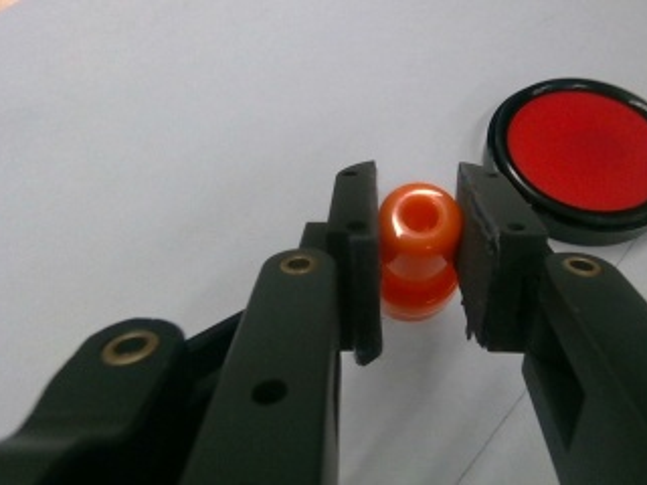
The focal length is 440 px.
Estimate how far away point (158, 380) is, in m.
0.055
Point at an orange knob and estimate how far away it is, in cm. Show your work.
Pixel: (419, 213)
Endpoints: (420, 184), (420, 320)
Apparent span = 320 - 184 = 136 px
True span ≈ 3.5 cm
Distance from the camera = focal length · true span / apparent span = 440 · 3.5 / 136 = 11.3 cm
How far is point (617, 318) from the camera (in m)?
0.065
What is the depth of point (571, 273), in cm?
7.6
